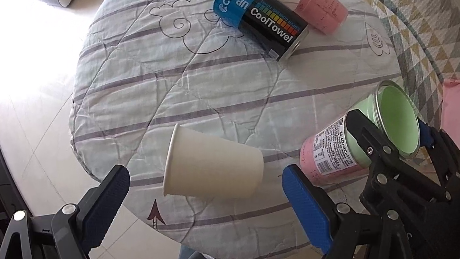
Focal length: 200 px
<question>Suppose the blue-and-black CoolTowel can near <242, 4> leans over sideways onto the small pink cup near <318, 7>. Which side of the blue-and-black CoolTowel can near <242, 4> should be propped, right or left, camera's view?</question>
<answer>Right.</answer>
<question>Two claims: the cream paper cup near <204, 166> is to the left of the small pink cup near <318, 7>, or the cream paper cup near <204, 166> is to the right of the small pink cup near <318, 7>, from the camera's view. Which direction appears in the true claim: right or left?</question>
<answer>Left.</answer>
